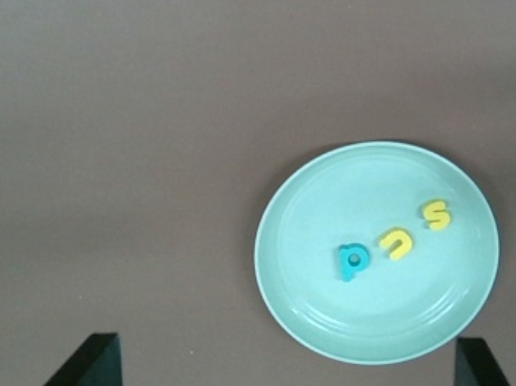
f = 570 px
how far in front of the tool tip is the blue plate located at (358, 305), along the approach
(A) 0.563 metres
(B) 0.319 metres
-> B
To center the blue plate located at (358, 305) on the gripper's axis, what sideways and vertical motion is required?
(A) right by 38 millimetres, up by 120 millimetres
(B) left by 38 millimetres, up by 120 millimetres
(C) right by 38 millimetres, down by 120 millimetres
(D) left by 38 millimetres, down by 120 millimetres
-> C
